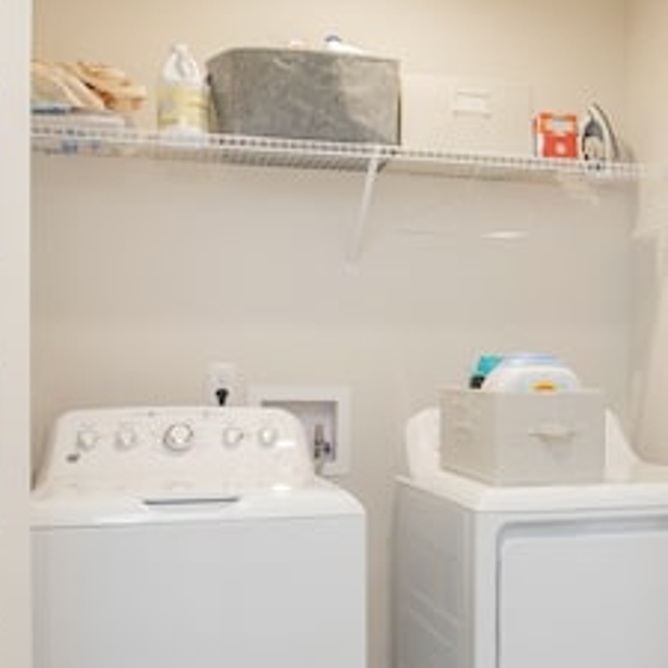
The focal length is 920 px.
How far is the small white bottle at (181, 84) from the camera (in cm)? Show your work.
Edge pixels: (183, 43), (183, 136)
Actual size ≈ 22.2 cm
Apparent size = 136 - 43 = 93 px
Depth = focal length * actual size / apparent size = 920 * 22.2 / 93 = 219.6 cm
